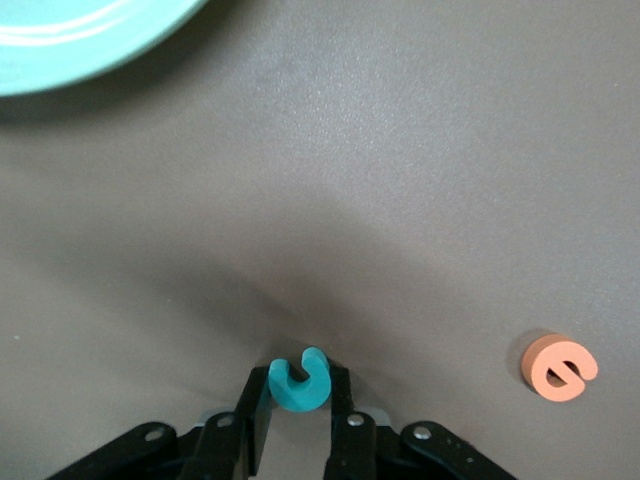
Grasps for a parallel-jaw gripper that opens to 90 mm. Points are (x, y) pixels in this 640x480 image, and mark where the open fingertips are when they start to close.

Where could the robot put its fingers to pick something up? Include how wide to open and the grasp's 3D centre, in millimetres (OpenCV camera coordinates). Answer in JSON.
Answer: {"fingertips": [[514, 410], [592, 319]], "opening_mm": 48, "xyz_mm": [94, 49, 156]}

